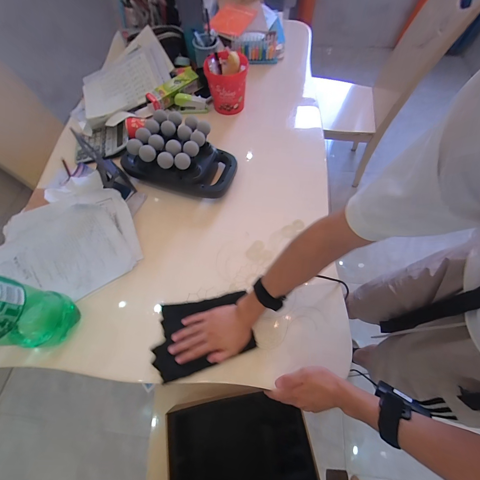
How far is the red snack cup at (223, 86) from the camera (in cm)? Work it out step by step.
Edges: (225, 50), (225, 115)
Physical span ~ 20.4 cm
Apparent span = 115 - 50 = 65 px
Focal length ~ 220 px
Depth = focal length * physical span / apparent span = 220 * 20.4 / 65 = 69.0 cm
